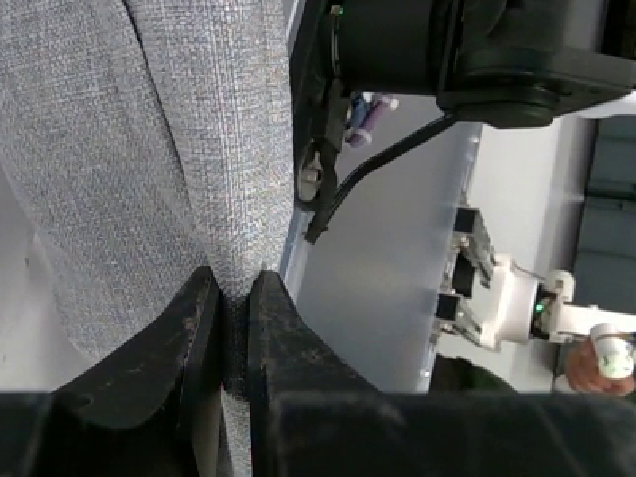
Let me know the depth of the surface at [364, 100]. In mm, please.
425 mm

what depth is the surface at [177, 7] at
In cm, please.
11.0 cm

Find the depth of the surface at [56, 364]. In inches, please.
8.0 in

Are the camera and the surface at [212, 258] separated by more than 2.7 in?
yes

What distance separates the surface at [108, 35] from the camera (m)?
0.116 m

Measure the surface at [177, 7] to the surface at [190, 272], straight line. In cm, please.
5.9 cm

